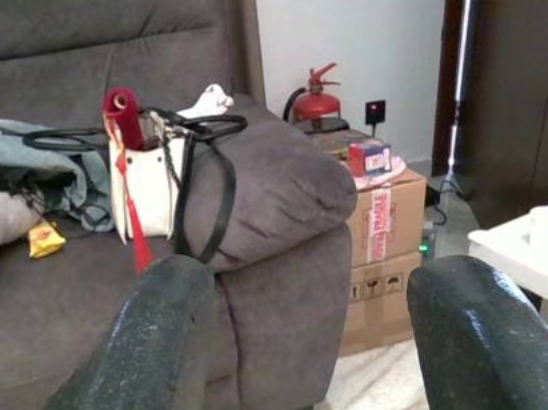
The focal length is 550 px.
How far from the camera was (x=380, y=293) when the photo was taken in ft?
3.97

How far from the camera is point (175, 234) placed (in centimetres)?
90.7

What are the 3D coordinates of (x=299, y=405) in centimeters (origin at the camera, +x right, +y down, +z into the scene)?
(4.7, 38.5, 101.2)

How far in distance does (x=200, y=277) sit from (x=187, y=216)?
80.3cm

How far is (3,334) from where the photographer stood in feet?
2.56

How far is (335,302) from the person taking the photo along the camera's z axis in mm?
942

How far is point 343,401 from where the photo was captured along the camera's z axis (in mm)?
1131

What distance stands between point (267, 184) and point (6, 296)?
43.4 centimetres

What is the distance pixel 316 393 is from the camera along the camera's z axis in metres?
1.01

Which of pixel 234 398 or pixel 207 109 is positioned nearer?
pixel 234 398

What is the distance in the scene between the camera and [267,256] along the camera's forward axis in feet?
2.76

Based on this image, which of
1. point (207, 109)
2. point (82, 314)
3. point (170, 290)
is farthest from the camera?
point (207, 109)

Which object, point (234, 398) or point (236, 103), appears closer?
point (234, 398)

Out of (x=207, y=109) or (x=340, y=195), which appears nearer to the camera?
(x=340, y=195)

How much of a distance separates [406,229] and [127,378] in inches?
45.57

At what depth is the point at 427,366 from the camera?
0.10 m

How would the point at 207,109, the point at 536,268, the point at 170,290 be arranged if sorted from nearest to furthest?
the point at 170,290 → the point at 536,268 → the point at 207,109

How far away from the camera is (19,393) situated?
0.78 metres

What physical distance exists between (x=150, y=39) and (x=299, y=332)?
723 millimetres

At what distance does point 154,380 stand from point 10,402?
2.814ft

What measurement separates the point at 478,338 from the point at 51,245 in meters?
0.90

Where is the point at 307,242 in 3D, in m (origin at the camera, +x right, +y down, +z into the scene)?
(0.053, 0.062, 0.875)

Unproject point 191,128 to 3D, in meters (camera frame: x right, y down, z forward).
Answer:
(-0.162, -0.147, 1.069)
